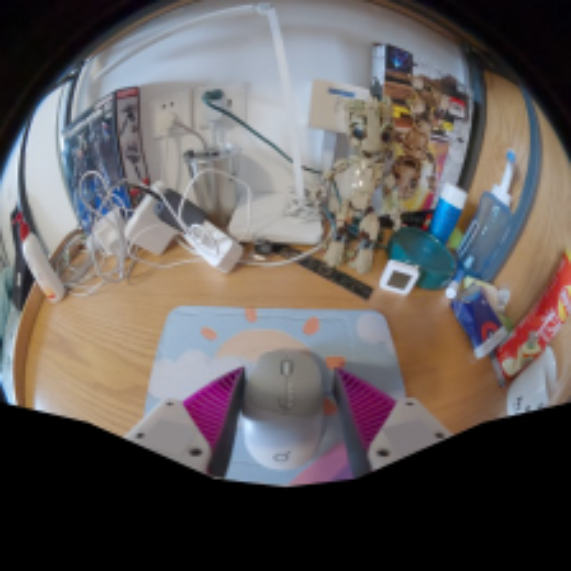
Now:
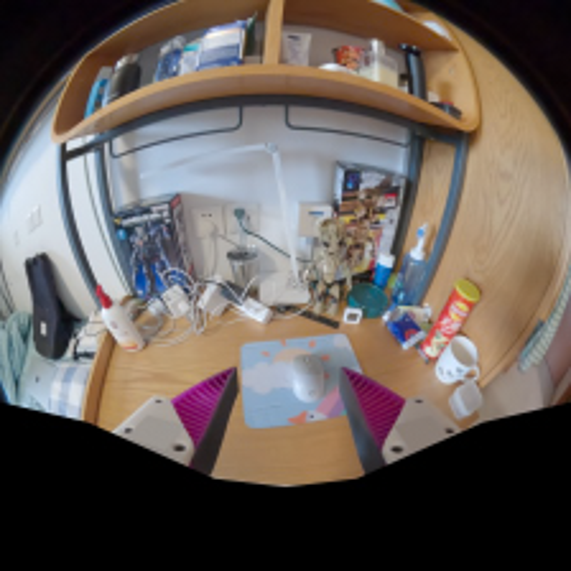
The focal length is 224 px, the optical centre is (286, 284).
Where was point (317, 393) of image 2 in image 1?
[296, 456]
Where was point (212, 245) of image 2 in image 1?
[174, 148]
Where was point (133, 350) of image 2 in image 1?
[53, 300]
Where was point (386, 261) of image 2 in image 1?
[455, 196]
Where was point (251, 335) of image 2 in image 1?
[198, 290]
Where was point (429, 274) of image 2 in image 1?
[514, 234]
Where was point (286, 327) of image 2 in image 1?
[266, 284]
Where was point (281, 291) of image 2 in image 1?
[271, 220]
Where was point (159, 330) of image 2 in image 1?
[85, 273]
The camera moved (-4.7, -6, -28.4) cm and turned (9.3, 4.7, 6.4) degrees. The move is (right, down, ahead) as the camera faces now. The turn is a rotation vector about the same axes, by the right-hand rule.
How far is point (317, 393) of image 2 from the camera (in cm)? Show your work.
Match in image 1: (296, 456)
Lens distortion: too large to triangulate
Depth by eye ≈ 39.1 cm
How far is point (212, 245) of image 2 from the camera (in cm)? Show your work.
Match in image 1: (174, 148)
Lens distortion: too large to triangulate
Depth by eye ≈ 62.0 cm
